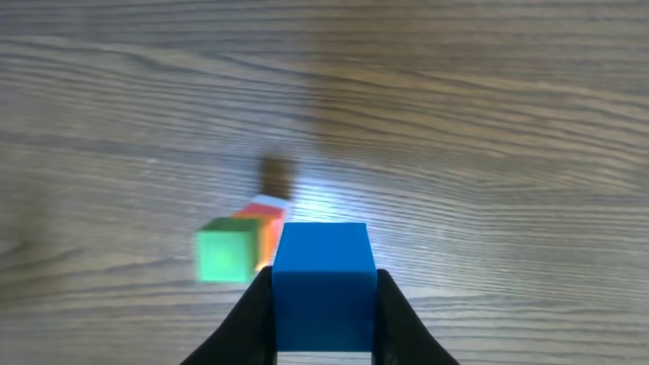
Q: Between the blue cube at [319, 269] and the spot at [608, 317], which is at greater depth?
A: the spot at [608, 317]
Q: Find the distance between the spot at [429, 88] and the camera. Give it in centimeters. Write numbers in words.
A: twenty-three centimetres
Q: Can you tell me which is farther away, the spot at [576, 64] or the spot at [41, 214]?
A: the spot at [41, 214]
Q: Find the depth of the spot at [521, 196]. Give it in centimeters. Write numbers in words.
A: twenty-four centimetres
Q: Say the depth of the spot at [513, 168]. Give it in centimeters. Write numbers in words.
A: twenty-four centimetres
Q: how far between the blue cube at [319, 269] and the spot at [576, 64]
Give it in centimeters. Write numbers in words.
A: twenty-five centimetres
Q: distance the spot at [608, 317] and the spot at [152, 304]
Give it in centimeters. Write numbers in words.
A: thirty-seven centimetres
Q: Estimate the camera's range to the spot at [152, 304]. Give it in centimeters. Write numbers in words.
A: twenty-seven centimetres
